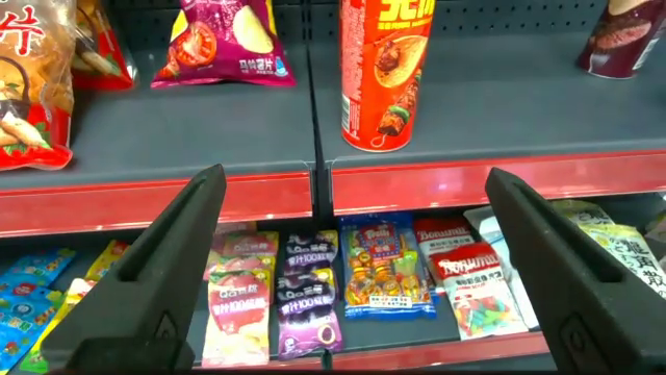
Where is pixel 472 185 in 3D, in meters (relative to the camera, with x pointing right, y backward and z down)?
(0.123, -0.303, -0.005)

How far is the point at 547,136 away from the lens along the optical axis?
319 mm

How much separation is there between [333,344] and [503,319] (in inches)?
11.77

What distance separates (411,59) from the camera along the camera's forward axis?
251mm

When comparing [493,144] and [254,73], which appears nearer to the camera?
[493,144]

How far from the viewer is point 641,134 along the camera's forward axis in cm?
32.2

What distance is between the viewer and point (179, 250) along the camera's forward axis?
87 millimetres

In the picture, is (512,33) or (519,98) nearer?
(519,98)

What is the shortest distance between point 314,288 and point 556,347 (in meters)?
0.57

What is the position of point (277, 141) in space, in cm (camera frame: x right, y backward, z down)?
(-5.2, -31.3, -4.6)

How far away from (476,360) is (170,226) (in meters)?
0.65

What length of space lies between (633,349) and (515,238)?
46mm

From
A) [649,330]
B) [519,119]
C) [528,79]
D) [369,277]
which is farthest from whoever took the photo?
[369,277]

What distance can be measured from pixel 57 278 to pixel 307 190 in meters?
0.69

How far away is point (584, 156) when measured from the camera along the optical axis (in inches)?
11.97

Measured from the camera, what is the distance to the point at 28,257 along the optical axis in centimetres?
69.5

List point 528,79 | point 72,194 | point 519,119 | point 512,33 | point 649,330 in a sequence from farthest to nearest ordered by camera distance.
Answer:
point 512,33
point 528,79
point 519,119
point 72,194
point 649,330

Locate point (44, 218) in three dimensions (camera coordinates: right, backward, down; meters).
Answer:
(-0.242, -0.281, 0.022)

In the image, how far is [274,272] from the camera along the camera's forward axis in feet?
2.17

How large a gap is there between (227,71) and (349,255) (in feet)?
1.36

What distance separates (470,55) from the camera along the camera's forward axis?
47.1 cm

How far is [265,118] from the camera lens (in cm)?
34.4
